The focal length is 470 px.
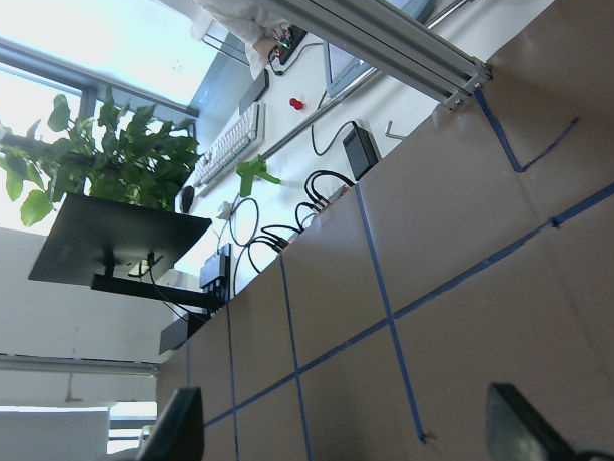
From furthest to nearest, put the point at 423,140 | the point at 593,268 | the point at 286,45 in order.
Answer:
the point at 286,45, the point at 423,140, the point at 593,268

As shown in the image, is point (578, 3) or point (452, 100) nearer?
point (578, 3)

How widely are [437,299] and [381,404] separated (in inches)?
6.57

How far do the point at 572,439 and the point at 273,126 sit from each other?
984mm

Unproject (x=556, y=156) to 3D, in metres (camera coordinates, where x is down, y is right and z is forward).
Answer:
(-0.078, 0.265, 0.494)

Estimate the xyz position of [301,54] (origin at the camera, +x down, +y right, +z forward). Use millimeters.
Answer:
(-445, -13, 1177)

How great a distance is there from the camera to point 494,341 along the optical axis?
20.11 inches

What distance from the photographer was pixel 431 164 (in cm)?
64.0

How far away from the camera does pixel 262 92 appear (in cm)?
133.2

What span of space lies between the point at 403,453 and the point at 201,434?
0.511 meters

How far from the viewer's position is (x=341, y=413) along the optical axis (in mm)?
692

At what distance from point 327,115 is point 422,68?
0.489m

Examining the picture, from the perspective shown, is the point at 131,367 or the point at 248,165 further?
the point at 131,367

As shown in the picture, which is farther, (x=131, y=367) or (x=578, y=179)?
(x=131, y=367)

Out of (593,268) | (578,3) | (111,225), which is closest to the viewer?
(593,268)

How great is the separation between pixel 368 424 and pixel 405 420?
0.070 m

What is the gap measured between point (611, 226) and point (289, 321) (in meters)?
0.552

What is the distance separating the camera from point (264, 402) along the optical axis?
2.849 feet

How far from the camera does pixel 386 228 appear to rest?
2.263ft

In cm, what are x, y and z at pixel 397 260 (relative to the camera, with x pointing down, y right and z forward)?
(4.2, 12.7, 65.8)

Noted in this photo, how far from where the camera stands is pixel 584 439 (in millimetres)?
418

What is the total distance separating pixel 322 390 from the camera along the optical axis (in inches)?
29.08

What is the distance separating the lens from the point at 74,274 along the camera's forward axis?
122.5 cm
